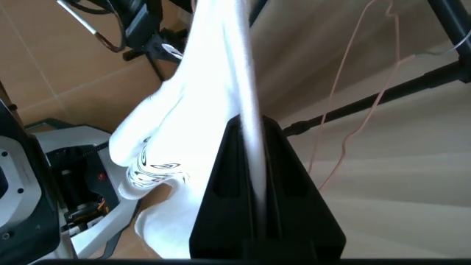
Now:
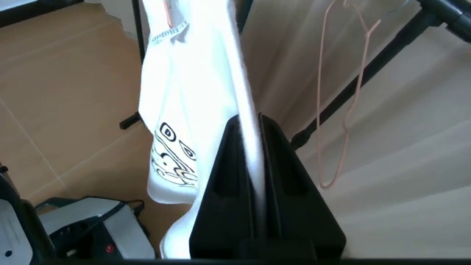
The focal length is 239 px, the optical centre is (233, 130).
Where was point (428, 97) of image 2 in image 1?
[431, 120]
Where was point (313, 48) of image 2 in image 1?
[340, 36]
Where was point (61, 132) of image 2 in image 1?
[61, 50]
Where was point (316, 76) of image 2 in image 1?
[333, 63]
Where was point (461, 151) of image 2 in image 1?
[438, 175]
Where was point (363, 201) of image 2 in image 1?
[338, 186]
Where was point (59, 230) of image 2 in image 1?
[56, 150]
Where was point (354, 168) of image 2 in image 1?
[339, 157]
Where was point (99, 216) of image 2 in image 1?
[94, 145]
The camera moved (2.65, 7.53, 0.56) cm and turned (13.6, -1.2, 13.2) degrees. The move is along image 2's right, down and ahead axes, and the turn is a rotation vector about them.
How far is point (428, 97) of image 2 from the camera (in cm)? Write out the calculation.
In image 1: (431, 120)
Lens distortion: small
With the camera's turn undone = (431, 120) rotated by (-13.6, 1.2, -13.2) degrees = (438, 130)
Shift in y = 130 - 97 = 33 px
Pixels from centre = 130 - 130 = 0 px
Depth = (focal length * move down - pixels from centre * move ahead) / shift = (239 * 7.53 - 0 * 0.56) / 33 = (1799.67 - 0) / 33 = 1799.67 / 33 = 54.5 cm
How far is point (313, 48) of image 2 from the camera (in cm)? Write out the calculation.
In image 1: (340, 36)
Lens distortion: small
With the camera's turn undone = (340, 36) rotated by (-13.6, 1.2, -13.2) degrees = (322, 75)
Shift in y = 75 - 48 = 27 px
Pixels from centre = 75 - 130 = -55 px
Depth = (focal length * move down - pixels from centre * move ahead) / shift = (239 * 7.53 - (-55) * 0.56) / 27 = (1799.67 - (-30.8)) / 27 = 1830.47 / 27 = 67.8 cm
